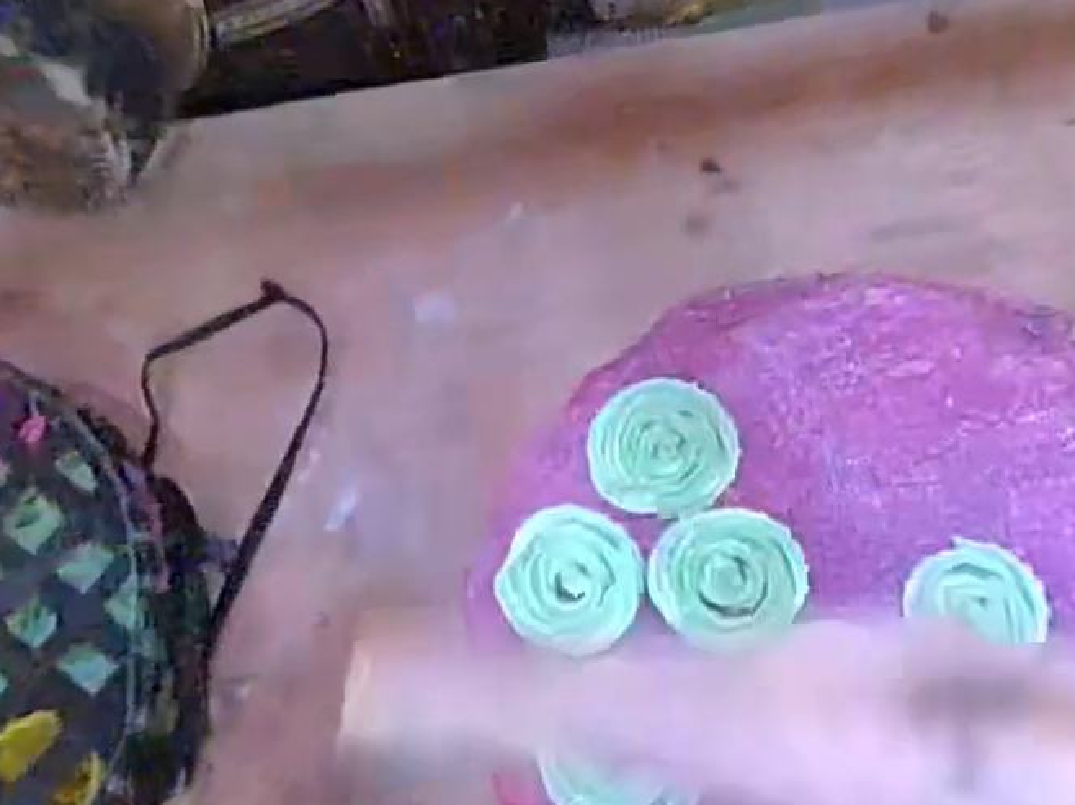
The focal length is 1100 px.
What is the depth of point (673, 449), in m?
0.58
